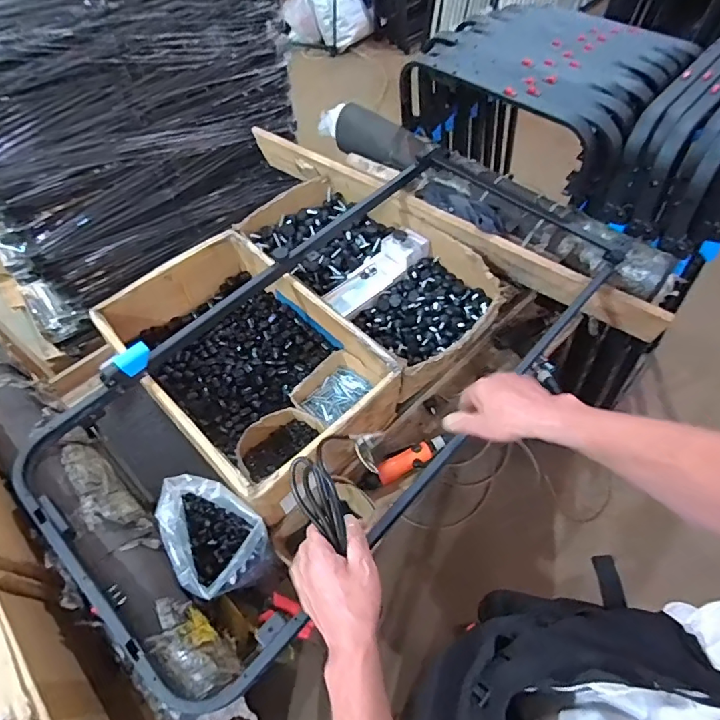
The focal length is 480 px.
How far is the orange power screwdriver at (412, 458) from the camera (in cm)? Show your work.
Edges: (376, 473), (449, 437)
Real size across the view: about 16.1 cm
Apparent size = sqrt((449 - 376)^2 + (473 - 437)^2) = 81 px
Depth = focal length * real size / apparent size = 480 * 16.1 / 81 = 95.4 cm
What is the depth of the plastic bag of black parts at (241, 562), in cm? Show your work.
Edges: (184, 474), (228, 593)
Real size across the view: about 20.0 cm
Apparent size = sqrt((228 - 184)^2 + (593 - 474)^2) = 127 px
Depth = focal length * real size / apparent size = 480 * 20.0 / 127 = 75.6 cm
